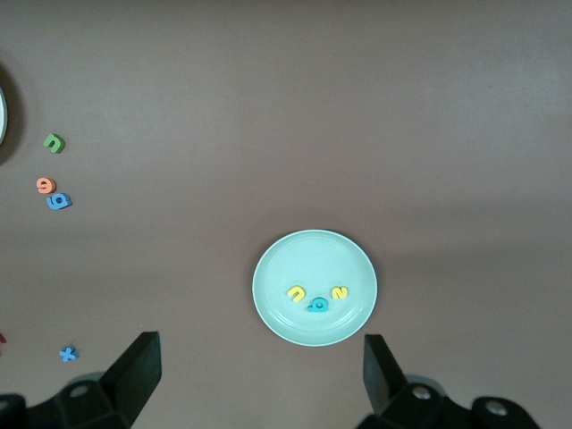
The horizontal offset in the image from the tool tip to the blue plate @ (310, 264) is 51mm to the right.
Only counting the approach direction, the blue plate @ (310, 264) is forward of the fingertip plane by 397mm.
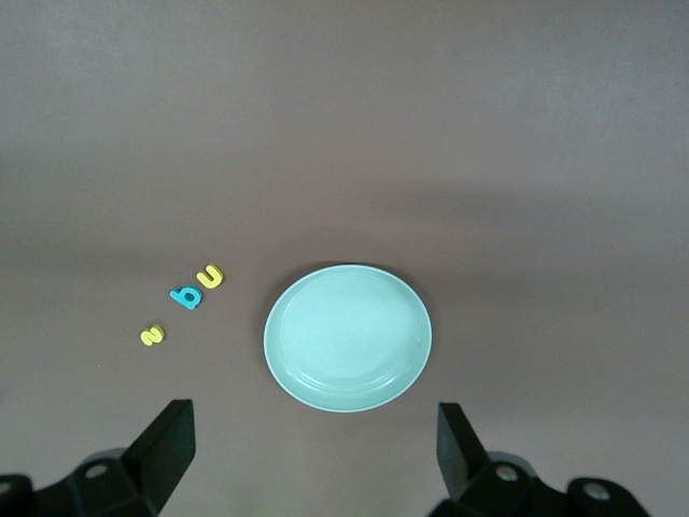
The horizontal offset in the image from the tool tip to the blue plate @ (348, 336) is 16mm to the right.
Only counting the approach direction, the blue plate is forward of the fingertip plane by 345mm.
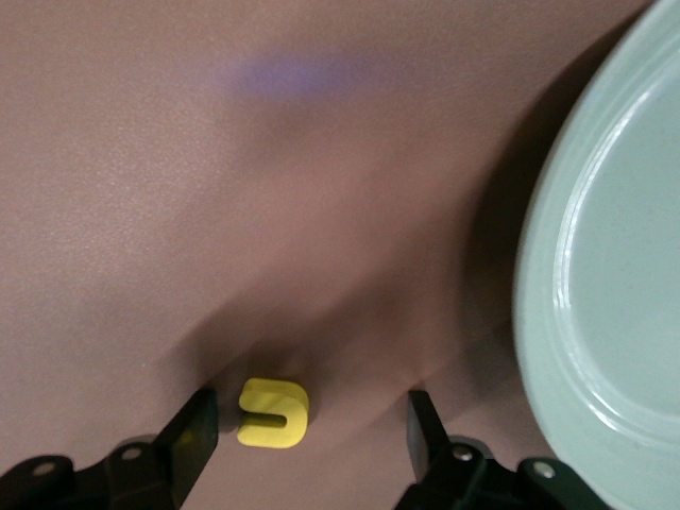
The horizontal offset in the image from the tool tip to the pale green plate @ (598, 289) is 94mm to the right.
